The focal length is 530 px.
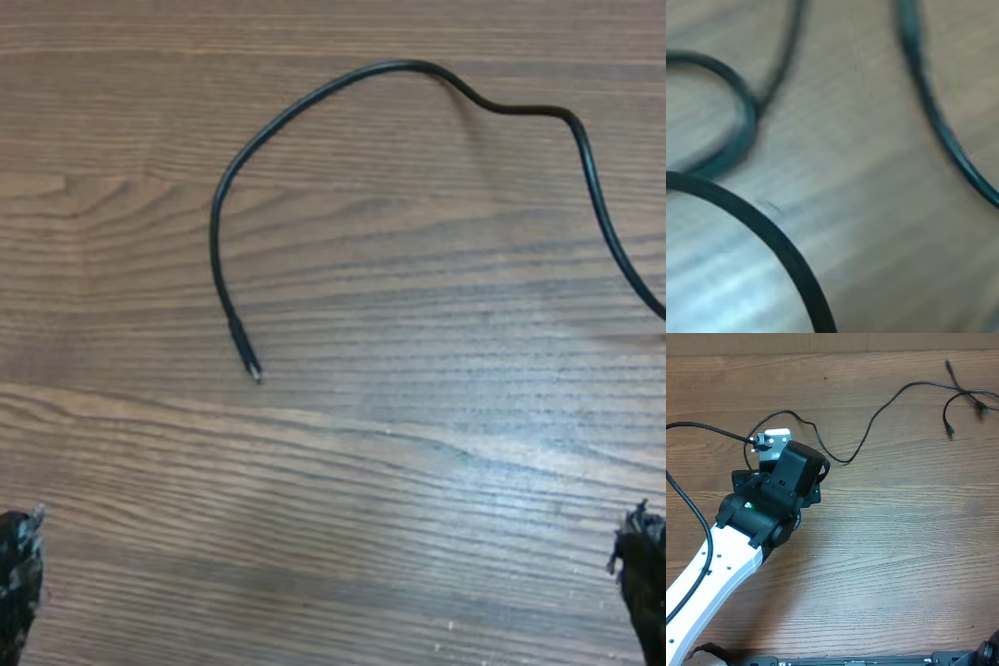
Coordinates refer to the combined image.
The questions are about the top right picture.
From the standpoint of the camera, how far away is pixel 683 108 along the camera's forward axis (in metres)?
0.206

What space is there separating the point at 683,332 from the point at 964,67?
0.148 meters

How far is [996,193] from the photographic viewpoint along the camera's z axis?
0.201 m

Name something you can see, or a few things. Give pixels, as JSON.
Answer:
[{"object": "cable", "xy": [705, 193]}]

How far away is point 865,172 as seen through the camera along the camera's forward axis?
0.666 ft

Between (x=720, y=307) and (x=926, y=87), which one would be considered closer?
(x=720, y=307)

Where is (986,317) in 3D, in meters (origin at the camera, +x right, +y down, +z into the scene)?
(0.057, 0.056, 0.192)

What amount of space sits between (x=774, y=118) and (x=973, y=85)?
8.1cm

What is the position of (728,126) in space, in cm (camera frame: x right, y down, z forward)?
(-3.9, -1.5, 20.5)

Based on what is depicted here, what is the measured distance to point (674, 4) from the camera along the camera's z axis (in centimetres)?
21.6

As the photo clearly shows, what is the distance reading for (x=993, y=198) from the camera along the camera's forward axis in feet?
0.657

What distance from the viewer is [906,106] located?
210mm

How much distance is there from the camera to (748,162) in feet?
0.662

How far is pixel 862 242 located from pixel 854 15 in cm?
9.3

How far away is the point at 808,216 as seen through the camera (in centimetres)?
19.8

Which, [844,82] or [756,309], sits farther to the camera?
[844,82]

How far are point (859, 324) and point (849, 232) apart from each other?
1.31 inches

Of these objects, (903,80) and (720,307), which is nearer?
(720,307)
